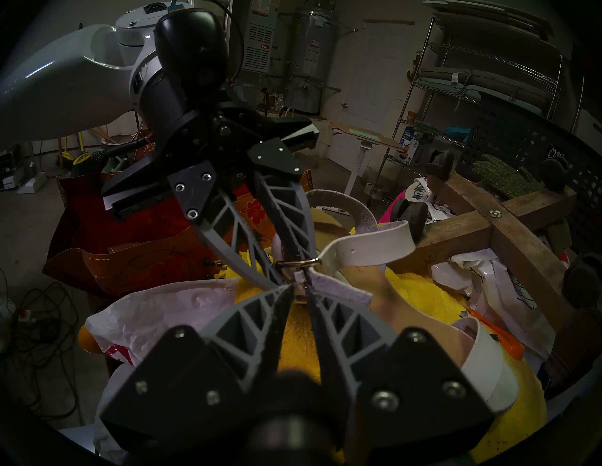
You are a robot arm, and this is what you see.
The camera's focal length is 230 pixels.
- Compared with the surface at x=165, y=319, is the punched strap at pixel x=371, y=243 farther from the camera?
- No.
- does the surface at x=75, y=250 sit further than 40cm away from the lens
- No.
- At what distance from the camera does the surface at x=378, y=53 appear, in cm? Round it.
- Around 250cm.
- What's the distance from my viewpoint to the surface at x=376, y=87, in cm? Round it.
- Around 262cm.
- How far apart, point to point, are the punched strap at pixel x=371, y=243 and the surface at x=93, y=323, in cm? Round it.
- Around 21cm.
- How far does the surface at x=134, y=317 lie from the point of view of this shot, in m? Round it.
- Around 0.15m.
